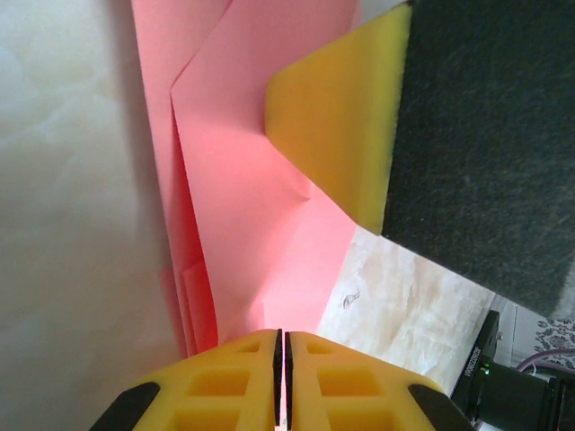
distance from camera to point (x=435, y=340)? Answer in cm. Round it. 27 cm
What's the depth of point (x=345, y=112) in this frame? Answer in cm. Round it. 6 cm
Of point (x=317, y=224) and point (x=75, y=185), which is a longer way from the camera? point (x=317, y=224)
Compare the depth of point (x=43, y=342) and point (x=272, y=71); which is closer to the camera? point (x=43, y=342)
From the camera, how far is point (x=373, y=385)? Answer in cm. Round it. 7 cm
